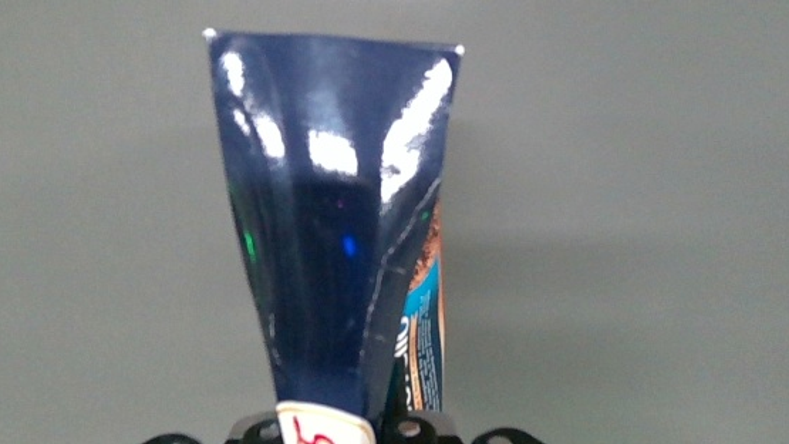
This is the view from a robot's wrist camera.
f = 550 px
The dark blue cookie box near (334, 236) sits 3.0 inches from the gripper's fingertips.
